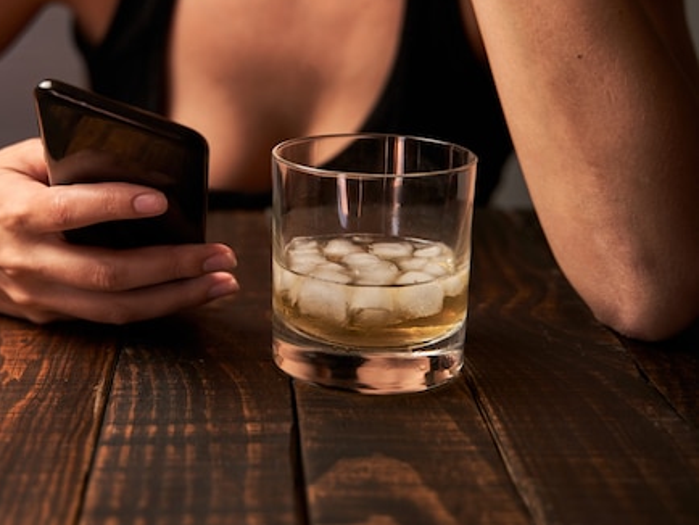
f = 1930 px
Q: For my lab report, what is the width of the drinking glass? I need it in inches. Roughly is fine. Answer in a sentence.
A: The breadth of the drinking glass is about 3 in.
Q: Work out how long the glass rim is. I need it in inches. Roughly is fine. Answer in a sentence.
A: The real-world length of the glass rim comes to approximately 3 in.
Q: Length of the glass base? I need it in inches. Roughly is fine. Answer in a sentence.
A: The overall length of the glass base works out to 3 in.
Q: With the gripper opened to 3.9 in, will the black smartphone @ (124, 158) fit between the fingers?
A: yes
